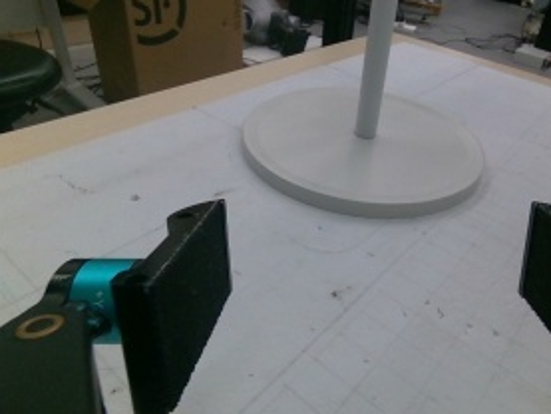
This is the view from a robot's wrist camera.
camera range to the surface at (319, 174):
32.0 cm.
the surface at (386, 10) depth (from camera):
30.3 cm.
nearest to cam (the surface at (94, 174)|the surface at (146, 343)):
The surface at (146, 343).
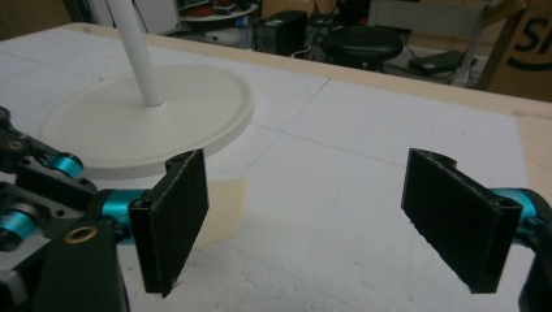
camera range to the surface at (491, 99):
32.0 cm.
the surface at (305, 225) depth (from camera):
19.0 cm.
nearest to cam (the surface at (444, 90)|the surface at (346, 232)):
The surface at (346, 232).
